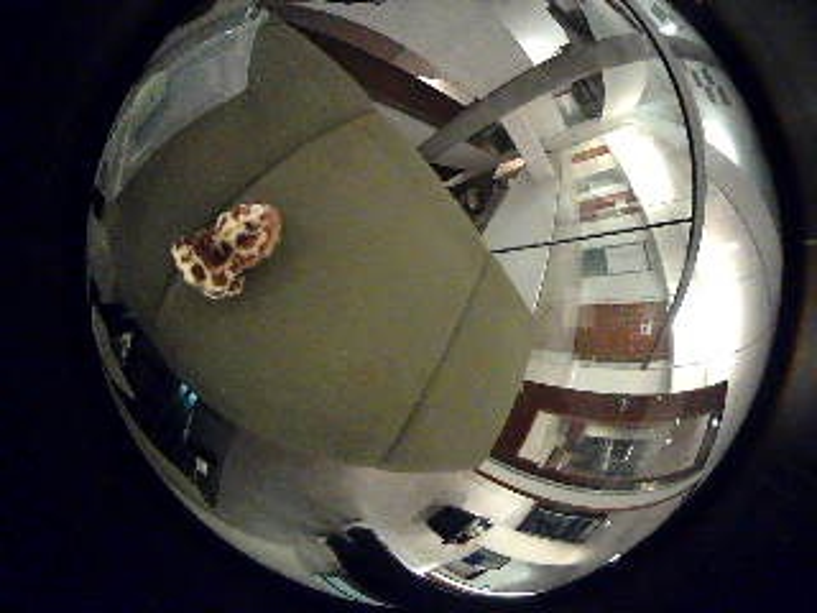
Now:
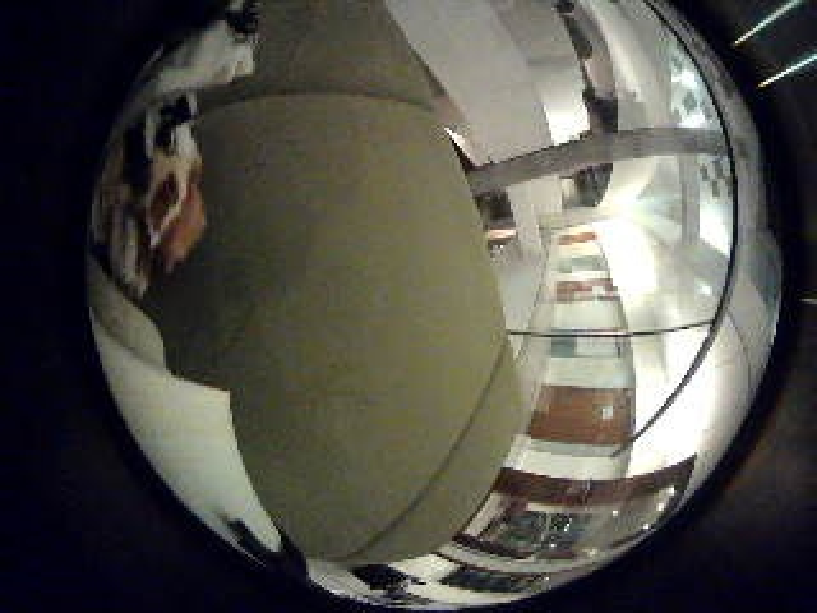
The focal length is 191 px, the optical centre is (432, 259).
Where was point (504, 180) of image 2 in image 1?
[494, 112]
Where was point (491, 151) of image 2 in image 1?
[474, 88]
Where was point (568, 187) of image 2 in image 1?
[568, 103]
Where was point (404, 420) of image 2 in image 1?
[402, 308]
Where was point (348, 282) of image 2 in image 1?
[349, 237]
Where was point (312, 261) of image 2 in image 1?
[330, 233]
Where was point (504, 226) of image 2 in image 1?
[512, 156]
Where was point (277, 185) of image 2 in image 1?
[303, 208]
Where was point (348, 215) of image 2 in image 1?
[339, 207]
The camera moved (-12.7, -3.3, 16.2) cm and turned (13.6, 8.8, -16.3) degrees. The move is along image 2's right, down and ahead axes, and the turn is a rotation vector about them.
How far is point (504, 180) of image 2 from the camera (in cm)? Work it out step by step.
In image 1: (494, 112)
Lens distortion: too large to triangulate
Depth by eye ≈ 429.8 cm
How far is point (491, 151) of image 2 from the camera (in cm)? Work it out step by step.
In image 1: (474, 88)
Lens distortion: too large to triangulate
Depth by eye ≈ 426.1 cm
